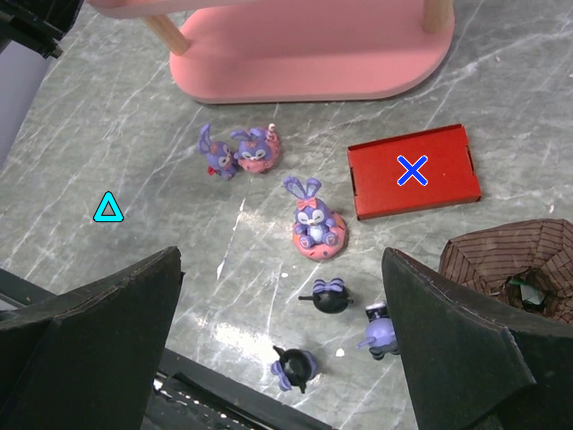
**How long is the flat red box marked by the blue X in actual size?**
126 millimetres

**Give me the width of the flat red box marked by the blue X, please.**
85 millimetres

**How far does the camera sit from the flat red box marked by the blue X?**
380 millimetres

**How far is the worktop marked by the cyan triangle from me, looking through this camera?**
535 millimetres

